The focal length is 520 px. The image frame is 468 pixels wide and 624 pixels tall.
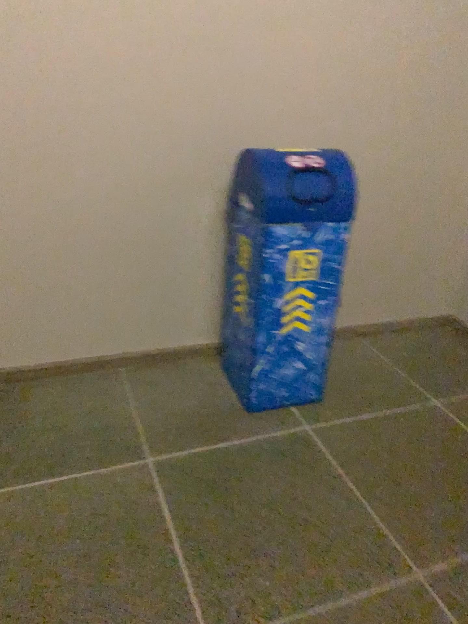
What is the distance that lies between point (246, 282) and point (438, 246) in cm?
150

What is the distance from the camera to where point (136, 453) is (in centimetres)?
198

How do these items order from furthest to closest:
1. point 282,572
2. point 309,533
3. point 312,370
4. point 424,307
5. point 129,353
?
point 424,307
point 129,353
point 312,370
point 309,533
point 282,572

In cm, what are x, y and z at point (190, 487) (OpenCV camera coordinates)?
(-15, 65, 185)

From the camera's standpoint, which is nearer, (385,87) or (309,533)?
(309,533)

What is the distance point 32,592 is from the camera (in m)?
1.46

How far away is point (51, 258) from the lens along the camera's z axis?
2.22 metres

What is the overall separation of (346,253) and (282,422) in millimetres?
1034

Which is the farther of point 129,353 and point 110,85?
point 129,353

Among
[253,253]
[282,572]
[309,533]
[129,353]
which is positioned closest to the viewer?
[282,572]

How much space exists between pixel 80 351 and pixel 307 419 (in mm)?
1098

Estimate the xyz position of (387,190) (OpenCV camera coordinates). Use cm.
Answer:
(80, -60, 270)

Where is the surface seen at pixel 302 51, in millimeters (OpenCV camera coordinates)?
(296, -1085, 2221)

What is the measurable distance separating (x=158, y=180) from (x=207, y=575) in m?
1.53

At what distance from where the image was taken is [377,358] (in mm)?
2766

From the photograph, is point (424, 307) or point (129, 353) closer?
point (129, 353)

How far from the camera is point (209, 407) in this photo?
2279mm

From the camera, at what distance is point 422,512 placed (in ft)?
5.96

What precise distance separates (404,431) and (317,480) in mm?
524

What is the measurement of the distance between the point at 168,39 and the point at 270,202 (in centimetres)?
77

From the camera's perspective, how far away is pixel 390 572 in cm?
158

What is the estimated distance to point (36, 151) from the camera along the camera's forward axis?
79.4 inches

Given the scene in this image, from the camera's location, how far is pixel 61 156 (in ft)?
6.75
